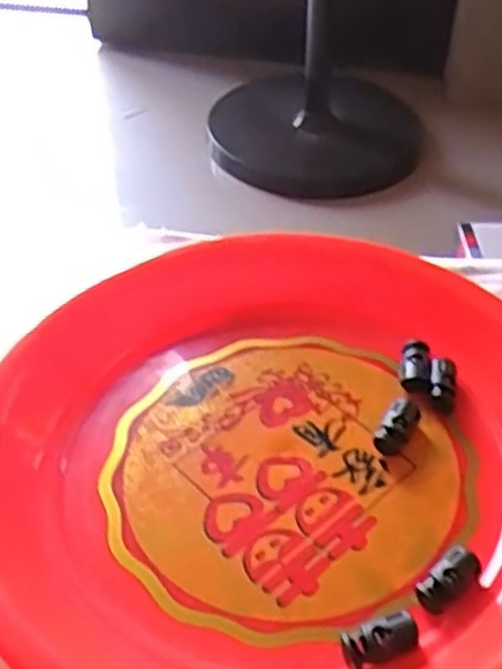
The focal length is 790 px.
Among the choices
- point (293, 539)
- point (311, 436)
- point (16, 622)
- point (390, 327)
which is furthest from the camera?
point (390, 327)

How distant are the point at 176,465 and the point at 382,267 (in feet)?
0.494

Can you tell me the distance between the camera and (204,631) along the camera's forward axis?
28.8 centimetres

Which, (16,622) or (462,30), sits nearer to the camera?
(16,622)

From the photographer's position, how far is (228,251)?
1.345ft

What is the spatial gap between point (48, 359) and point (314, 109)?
3.826ft

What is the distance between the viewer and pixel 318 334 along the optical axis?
398mm

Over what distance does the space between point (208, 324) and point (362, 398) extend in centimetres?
8.6

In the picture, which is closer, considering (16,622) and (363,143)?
(16,622)

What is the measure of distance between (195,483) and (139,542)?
34mm

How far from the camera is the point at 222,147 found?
4.609ft

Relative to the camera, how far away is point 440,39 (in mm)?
1623

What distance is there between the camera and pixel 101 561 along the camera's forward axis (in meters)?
0.309

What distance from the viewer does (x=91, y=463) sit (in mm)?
346

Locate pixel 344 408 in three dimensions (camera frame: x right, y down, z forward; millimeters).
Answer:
(43, 34, 361)

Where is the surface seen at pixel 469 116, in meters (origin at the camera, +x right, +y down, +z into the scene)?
(0.417, -0.415, 1.501)

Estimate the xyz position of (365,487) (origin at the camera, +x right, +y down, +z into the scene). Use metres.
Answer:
(0.048, 0.064, 0.328)

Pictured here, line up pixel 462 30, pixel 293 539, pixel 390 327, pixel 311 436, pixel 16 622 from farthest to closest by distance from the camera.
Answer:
pixel 462 30 > pixel 390 327 > pixel 311 436 > pixel 293 539 > pixel 16 622

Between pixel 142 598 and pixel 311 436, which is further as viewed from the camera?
pixel 311 436

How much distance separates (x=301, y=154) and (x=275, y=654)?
1269 mm

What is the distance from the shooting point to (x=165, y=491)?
33.1 cm

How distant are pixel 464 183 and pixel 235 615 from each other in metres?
1.385

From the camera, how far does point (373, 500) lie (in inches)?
12.77
